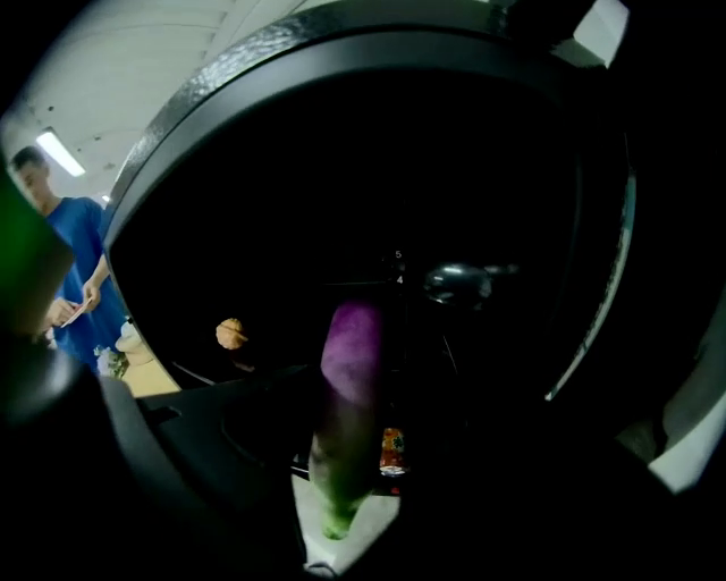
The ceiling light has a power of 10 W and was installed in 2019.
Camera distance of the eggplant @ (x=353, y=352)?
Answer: From the lens, the eggplant @ (x=353, y=352) is about 4.1 inches away.
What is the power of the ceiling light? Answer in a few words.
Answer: 10 W
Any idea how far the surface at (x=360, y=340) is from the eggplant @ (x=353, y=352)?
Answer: As the crow flies, the surface at (x=360, y=340) to the eggplant @ (x=353, y=352) is 0.4 inches.
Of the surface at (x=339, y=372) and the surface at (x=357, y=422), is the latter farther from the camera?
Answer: Nope
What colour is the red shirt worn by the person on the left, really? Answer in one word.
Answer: Blue
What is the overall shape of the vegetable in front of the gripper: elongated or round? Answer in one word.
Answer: Elongated
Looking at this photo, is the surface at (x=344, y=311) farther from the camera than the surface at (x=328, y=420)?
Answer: Yep
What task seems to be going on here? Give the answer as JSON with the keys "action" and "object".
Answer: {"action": "picking up or placing", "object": "eggplant"}
